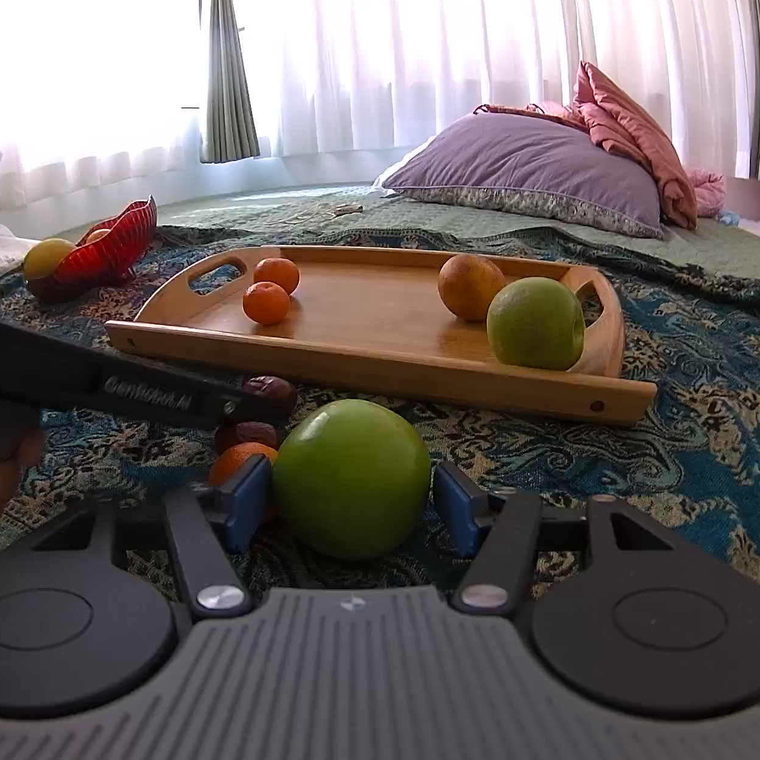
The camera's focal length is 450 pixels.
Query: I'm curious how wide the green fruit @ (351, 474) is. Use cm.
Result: About 4.7 cm.
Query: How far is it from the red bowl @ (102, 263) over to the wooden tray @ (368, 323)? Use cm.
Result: About 35.7 cm.
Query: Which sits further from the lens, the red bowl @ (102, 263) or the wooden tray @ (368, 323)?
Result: The red bowl.
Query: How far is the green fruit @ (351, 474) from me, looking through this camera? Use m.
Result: About 0.121 m.
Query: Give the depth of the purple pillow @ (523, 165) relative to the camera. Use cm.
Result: About 86.7 cm.
